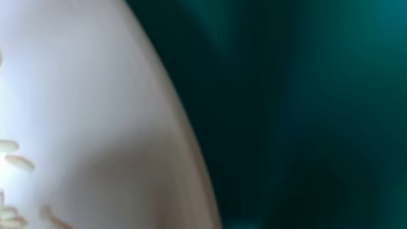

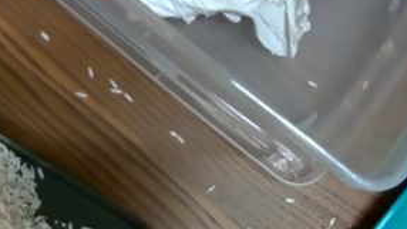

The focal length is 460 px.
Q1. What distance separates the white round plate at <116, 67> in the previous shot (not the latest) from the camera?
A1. 83 millimeters

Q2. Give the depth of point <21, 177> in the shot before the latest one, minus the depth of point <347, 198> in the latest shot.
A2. -201 millimeters

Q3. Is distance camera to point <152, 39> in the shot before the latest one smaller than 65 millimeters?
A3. No

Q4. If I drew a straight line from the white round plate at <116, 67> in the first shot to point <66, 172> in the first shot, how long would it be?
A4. 26 millimeters

